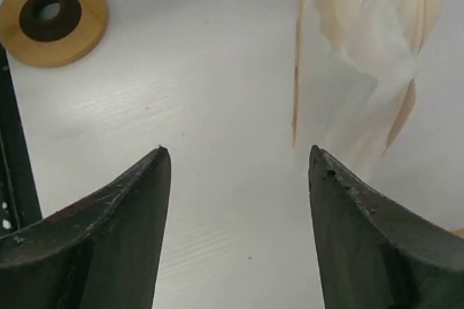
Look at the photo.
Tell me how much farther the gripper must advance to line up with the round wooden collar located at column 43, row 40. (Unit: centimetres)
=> 28.0cm forward.
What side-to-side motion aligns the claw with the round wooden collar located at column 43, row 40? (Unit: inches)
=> 8.7in to the left or so.
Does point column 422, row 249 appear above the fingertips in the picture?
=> No.
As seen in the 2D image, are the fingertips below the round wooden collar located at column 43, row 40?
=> Yes.
